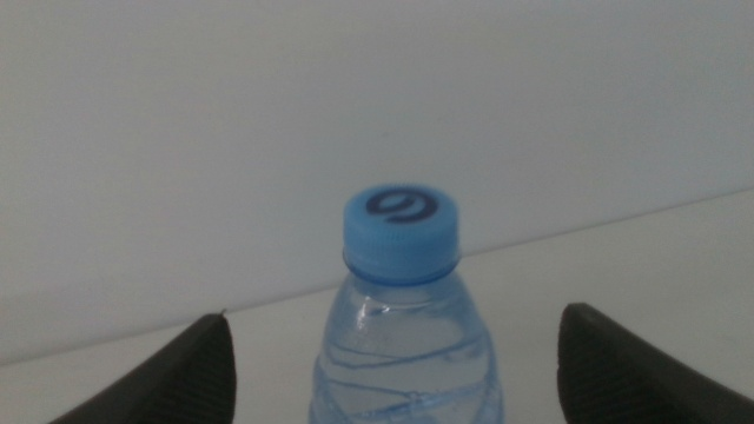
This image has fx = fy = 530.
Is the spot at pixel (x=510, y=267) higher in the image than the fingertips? Yes.
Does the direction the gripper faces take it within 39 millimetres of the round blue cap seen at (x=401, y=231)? No.
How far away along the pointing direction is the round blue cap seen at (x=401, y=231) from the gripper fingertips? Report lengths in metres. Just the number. 0.258
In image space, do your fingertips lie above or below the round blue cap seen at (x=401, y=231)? Below.
